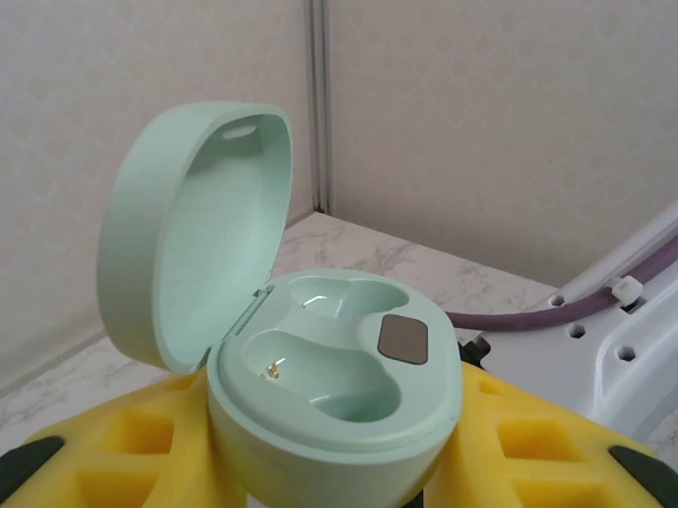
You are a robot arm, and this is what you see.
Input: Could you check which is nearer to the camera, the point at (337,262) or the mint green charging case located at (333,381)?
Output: mint green charging case located at (333,381)
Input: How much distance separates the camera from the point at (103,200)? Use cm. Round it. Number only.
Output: 62
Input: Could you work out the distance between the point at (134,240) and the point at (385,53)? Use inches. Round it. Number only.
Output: 33
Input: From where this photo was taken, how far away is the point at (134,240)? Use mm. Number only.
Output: 69
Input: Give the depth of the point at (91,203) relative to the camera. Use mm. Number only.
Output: 609
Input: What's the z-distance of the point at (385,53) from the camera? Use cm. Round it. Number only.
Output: 82
